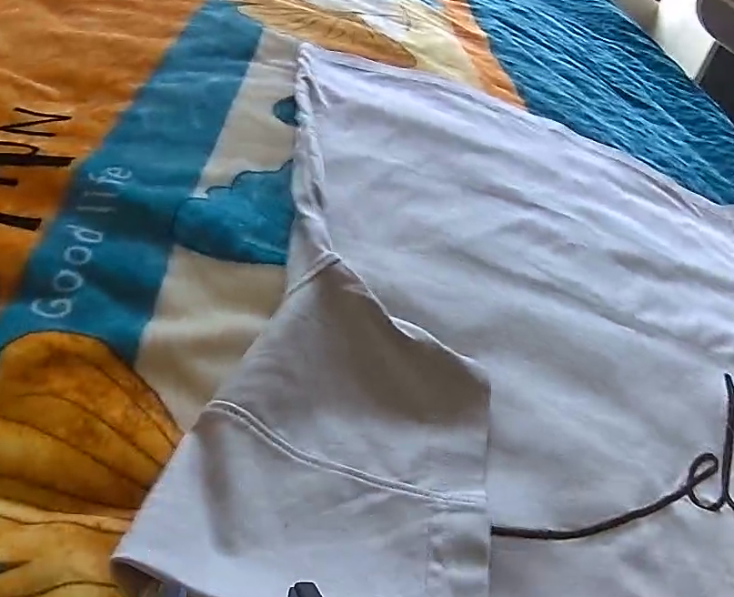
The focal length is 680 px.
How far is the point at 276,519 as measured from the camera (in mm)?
217

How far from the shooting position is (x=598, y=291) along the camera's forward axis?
39.6cm

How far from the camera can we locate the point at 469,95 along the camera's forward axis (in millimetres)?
557

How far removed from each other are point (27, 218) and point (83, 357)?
3.88 inches

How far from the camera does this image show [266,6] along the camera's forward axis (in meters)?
0.616

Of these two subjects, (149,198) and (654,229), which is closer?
(149,198)

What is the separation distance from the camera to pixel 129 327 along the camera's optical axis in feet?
0.895

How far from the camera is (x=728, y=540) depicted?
283 mm

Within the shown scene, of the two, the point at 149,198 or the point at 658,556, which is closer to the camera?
the point at 658,556

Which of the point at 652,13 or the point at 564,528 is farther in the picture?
the point at 652,13

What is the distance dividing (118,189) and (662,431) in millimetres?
305

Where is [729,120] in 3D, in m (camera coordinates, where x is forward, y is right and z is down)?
(0.872, 0.537, -0.283)

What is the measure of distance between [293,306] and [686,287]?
30.6 centimetres

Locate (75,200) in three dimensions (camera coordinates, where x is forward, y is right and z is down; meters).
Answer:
(0.320, -0.144, -0.054)

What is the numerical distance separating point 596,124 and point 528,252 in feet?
1.071

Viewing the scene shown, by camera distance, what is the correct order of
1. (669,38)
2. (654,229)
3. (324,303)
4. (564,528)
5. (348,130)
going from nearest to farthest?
(564,528) < (324,303) < (348,130) < (654,229) < (669,38)

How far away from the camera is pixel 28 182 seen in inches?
12.71

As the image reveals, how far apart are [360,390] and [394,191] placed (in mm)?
165

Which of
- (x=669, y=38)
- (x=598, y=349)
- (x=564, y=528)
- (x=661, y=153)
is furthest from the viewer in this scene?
(x=669, y=38)

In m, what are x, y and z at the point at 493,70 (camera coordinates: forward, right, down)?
(0.680, 0.138, -0.243)

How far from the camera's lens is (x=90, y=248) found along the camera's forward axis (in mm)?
297

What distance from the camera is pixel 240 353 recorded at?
279mm

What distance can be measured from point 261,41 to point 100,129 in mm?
207
